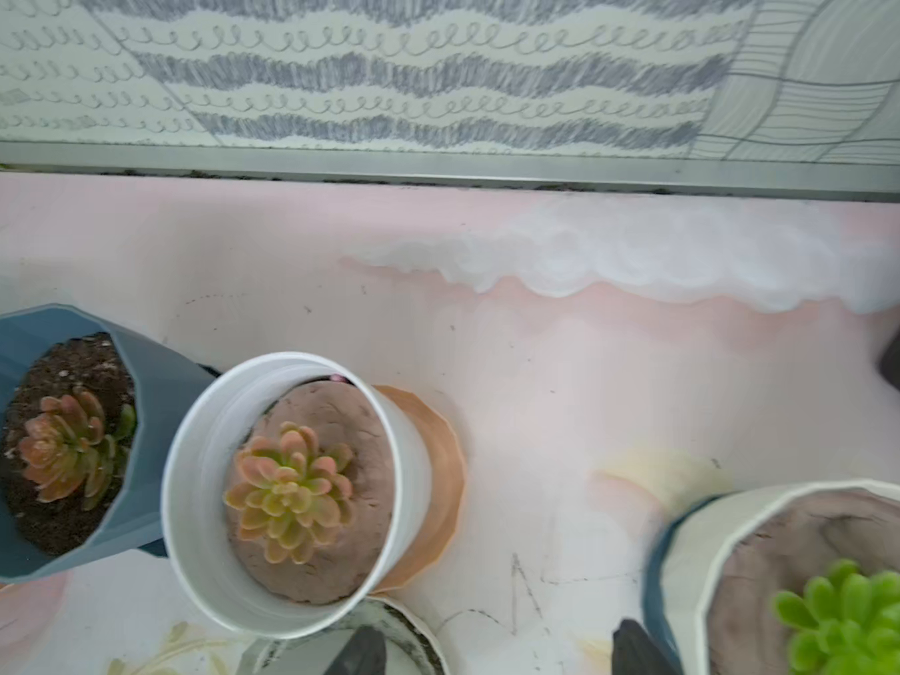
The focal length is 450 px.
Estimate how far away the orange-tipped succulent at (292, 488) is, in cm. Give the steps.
Actual size ~ 6.7 cm
Edge pixels: (272, 562), (310, 428)
Size in the image = sqrt((310 - 272)**2 + (562 - 428)**2) = 139 px
Depth = focal length * actual size / size in the image = 450 * 6.7 / 139 = 21.7 cm
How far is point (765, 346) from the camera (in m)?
0.32
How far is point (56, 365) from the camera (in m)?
0.27
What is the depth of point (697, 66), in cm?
28.4
